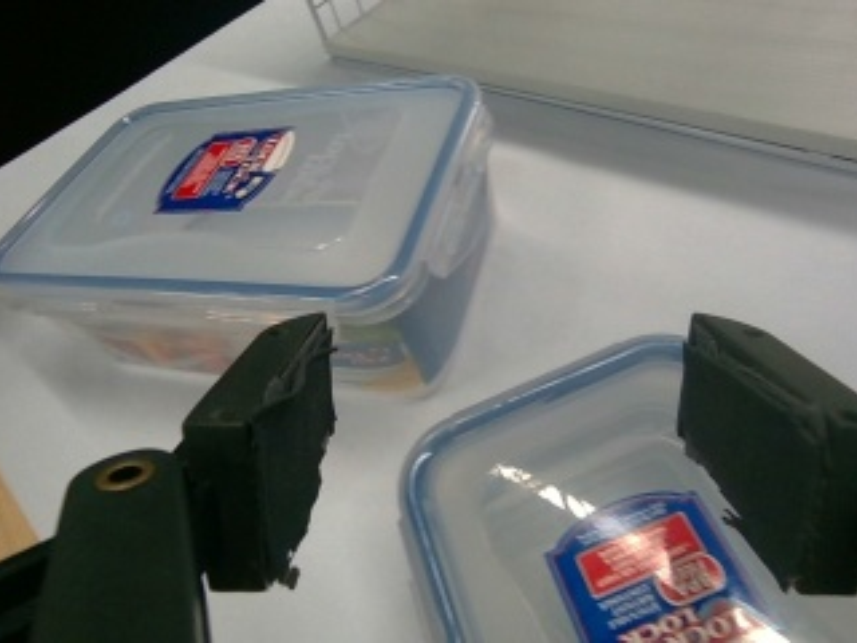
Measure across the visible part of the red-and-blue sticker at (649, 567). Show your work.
True span ≈ 3.8 cm
Opposite edges: (550, 567), (737, 567)
Span in the image = 737 - 550 = 187 px
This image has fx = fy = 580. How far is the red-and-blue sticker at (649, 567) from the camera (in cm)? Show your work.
Distance from the camera = focal length × true span / span in the image = 580 × 3.8 / 187 = 11.8 cm
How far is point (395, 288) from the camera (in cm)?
17.9
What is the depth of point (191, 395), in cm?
25.9
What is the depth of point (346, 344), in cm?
21.0
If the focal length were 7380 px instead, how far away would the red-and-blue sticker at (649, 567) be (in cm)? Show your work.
Distance from the camera = focal length × true span / span in the image = 7380 × 3.8 / 187 = 150.0 cm
